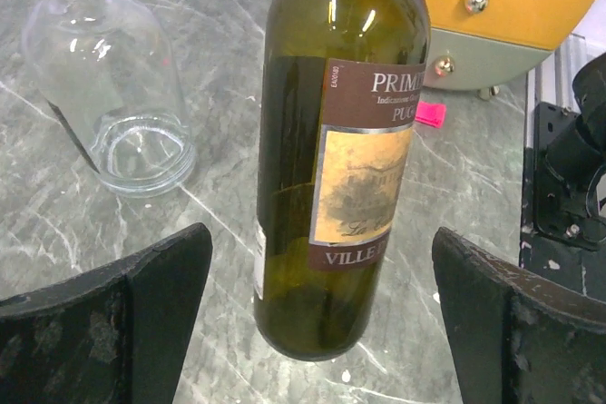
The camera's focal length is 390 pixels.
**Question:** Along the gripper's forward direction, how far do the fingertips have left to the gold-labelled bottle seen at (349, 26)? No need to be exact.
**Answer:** 0.05 meters.

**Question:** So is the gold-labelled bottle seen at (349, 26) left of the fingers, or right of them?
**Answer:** Right.

